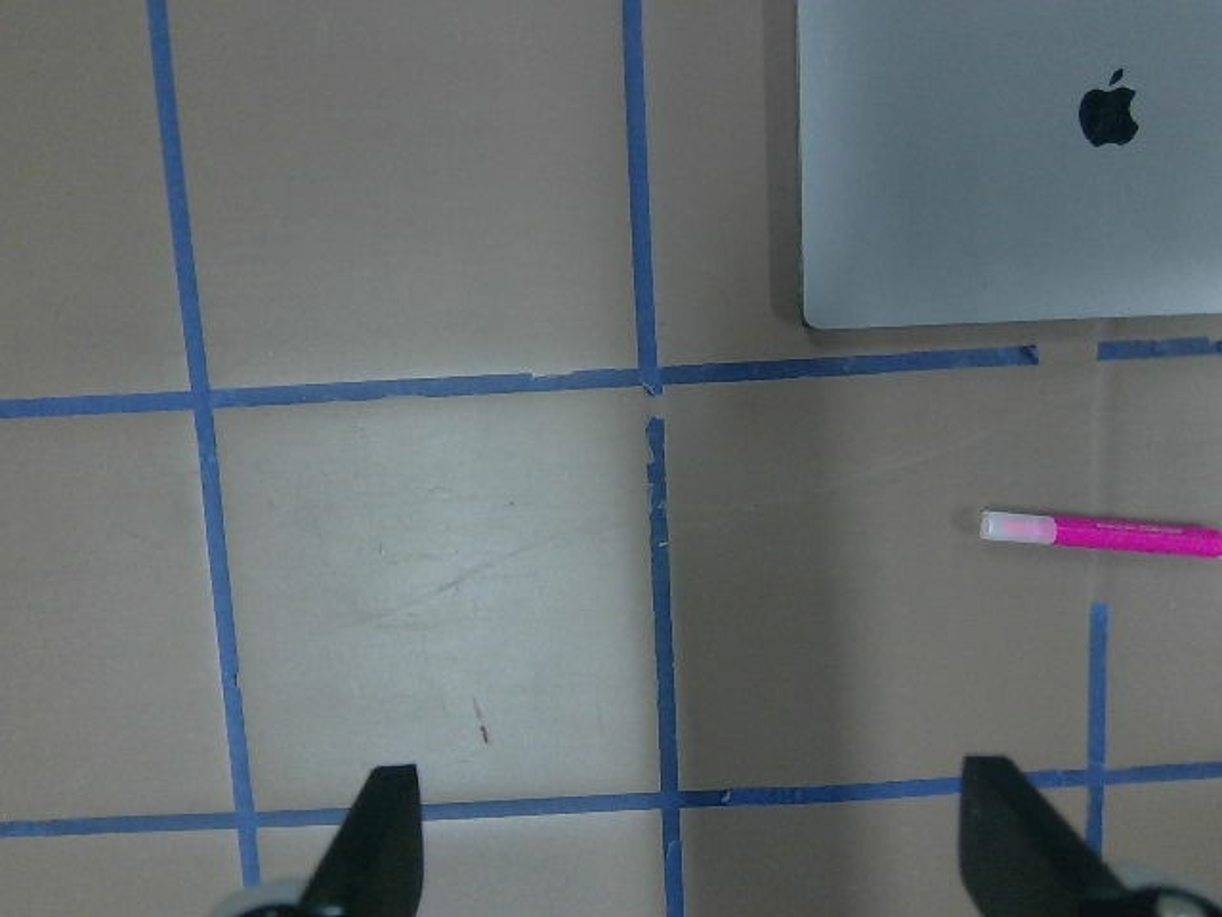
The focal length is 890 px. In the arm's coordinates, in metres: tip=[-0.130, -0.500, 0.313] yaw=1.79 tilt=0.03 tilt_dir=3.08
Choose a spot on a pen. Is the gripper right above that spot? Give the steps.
Pen: at (999, 526)
Spot straight below the gripper: (639, 517)
Offset right in the picture ≈ 0.193 m
Offset up in the picture ≈ -0.008 m
Picture right, in the arm's axes = (cos(yaw), sin(yaw)) = (cos(1.79), sin(1.79)) = (-0.217, 0.976)
Picture up, in the arm's axes = (-sin(yaw), cos(yaw)) = (-0.976, -0.217)
Move = offset right × picture right + offset up × picture up = 0.193 × (-0.217, 0.976) + (-0.008) × (-0.976, -0.217) = (-0.034, 0.190) m
Goal = tip + move = (-0.130, -0.500) + (-0.034, 0.190) = (-0.164, -0.310) m
Distance to move = √((-0.034)² + 0.190²) = 0.193 m
Lined up (within 0.02 m)? 0.193 ≥ 0.02, so no
